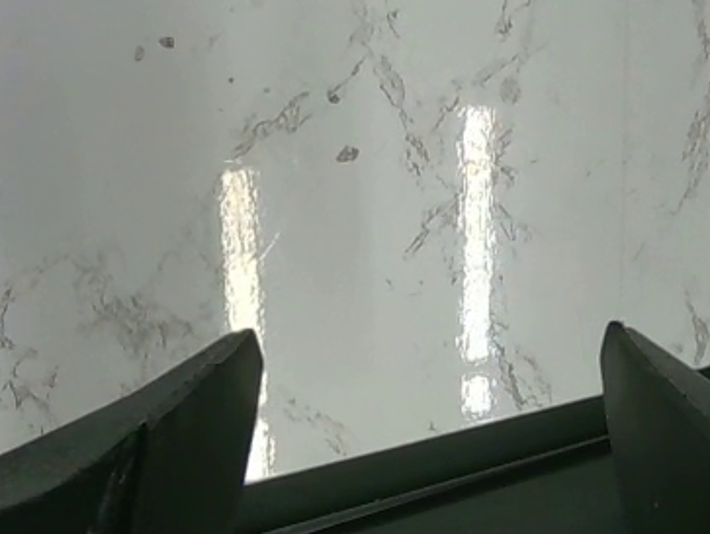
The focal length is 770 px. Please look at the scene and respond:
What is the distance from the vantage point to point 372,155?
34.0 centimetres

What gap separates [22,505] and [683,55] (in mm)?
434

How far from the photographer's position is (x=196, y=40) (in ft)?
0.983

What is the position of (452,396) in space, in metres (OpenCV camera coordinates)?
(0.049, 0.064, 0.380)

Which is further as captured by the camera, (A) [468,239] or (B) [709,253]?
(B) [709,253]

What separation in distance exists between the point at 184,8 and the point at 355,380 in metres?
0.173

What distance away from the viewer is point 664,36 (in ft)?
1.342

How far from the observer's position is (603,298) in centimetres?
41.7

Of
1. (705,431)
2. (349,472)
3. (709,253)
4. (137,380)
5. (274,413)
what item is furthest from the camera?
(709,253)

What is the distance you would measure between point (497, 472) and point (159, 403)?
0.324 m

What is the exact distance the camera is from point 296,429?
344mm

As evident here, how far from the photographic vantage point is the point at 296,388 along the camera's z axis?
0.341 metres

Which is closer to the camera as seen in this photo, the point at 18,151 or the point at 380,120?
the point at 18,151

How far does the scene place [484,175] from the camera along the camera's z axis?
0.369 m

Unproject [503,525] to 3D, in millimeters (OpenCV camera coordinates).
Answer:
(79, 137, 403)

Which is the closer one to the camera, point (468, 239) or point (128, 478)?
point (128, 478)

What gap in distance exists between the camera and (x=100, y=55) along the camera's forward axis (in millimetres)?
286

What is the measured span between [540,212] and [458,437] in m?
0.122

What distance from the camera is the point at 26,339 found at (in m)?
0.290

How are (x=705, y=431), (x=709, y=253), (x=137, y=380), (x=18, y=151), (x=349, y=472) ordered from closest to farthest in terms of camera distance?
(x=705, y=431) < (x=18, y=151) < (x=137, y=380) < (x=349, y=472) < (x=709, y=253)

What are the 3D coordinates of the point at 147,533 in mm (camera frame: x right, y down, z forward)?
(-25, 32, 95)

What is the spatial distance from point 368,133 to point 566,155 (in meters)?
0.116

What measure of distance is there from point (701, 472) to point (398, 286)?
26.8cm
